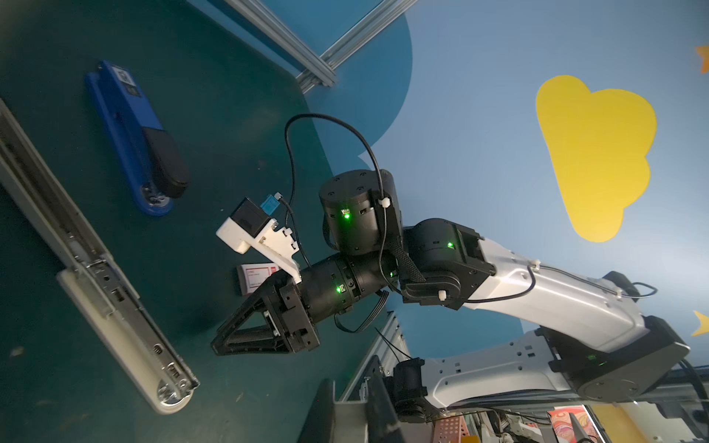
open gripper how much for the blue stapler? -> approximately 0.055 m
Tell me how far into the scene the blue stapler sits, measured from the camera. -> approximately 0.249 m
